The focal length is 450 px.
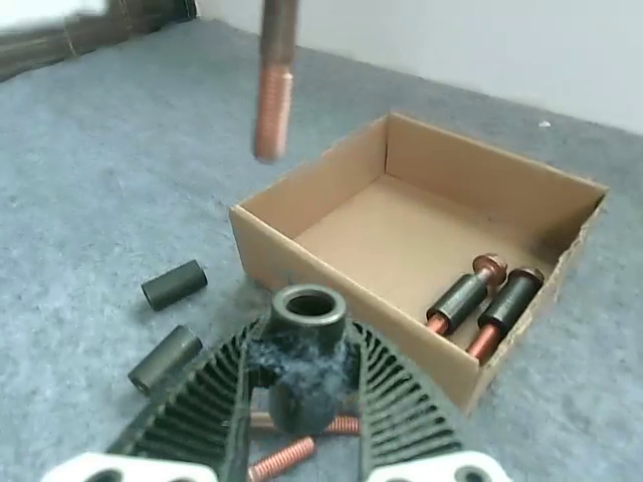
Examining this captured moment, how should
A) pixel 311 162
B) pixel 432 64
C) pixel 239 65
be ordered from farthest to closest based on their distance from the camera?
pixel 239 65 > pixel 432 64 > pixel 311 162

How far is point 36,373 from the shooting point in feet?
0.775

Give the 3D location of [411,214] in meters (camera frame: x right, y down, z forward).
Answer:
(0.055, -0.019, 0.319)

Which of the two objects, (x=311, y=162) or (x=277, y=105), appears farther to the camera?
(x=311, y=162)

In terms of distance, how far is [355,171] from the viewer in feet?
1.065

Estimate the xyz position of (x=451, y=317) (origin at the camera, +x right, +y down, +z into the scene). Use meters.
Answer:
(0.061, 0.039, 0.233)

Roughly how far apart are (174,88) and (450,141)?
1.112 feet

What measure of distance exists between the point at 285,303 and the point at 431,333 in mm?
94

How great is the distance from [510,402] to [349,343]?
14.1cm

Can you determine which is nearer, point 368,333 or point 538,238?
point 368,333

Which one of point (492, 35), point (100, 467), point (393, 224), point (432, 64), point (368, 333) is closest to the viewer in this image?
point (100, 467)

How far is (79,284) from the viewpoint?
283 mm

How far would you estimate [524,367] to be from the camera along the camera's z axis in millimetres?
229

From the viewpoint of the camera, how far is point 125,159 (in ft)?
1.295

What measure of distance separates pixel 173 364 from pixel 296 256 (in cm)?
8.2

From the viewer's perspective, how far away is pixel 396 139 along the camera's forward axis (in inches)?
13.03

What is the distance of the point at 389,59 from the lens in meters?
0.517

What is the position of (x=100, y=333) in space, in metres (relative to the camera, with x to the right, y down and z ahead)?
(-0.130, 0.052, 0.254)

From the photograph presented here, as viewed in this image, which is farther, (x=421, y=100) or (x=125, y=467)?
(x=421, y=100)

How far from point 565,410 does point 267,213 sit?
185mm

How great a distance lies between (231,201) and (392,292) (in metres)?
0.149

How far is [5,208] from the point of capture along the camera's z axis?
0.346m

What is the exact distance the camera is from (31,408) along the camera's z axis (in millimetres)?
221
